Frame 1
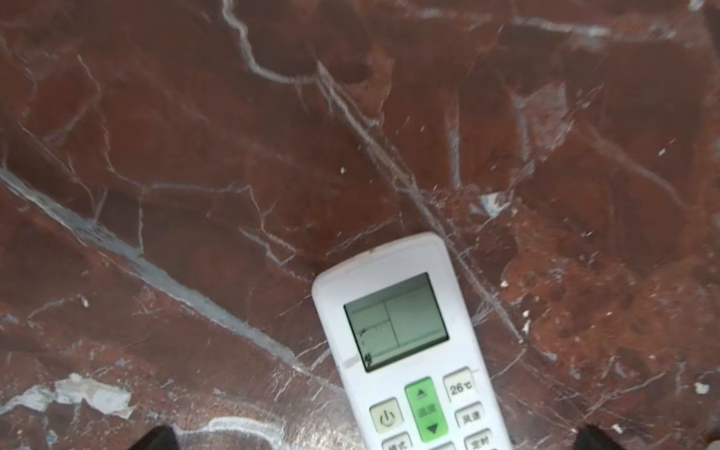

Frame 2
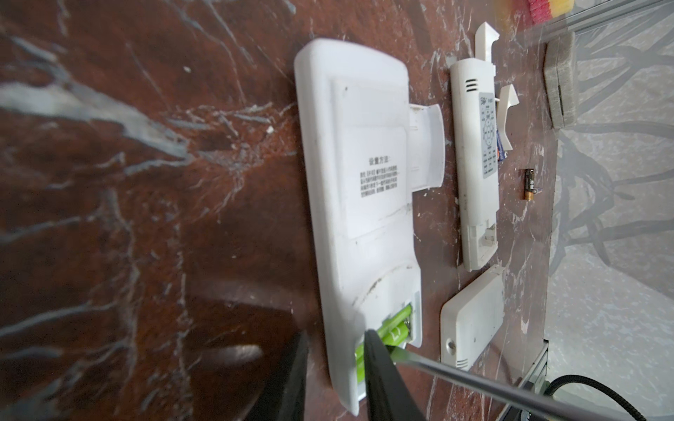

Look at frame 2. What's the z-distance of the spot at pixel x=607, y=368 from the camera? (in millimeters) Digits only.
498

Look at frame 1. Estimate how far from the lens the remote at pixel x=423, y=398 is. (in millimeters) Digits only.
155

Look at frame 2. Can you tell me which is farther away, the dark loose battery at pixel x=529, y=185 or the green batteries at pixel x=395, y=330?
dark loose battery

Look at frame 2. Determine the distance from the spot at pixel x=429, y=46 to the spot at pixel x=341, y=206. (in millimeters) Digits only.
136

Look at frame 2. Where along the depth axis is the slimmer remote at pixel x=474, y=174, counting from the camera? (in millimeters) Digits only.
181

